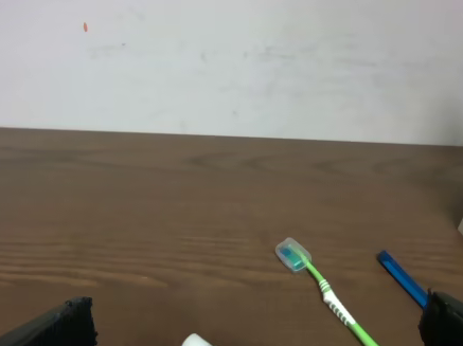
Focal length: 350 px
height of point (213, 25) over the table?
18.0 centimeters

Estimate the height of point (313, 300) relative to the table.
0.0 centimeters

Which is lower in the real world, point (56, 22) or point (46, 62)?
Point (46, 62)

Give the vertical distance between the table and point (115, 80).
8.9 centimeters

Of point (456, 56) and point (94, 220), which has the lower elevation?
Point (94, 220)

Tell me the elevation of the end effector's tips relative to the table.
16.7 centimeters

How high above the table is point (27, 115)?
2.4 centimeters

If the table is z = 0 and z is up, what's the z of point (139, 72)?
10.4 centimeters

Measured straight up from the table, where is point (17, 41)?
14.0 centimeters

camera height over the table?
24.6 centimeters

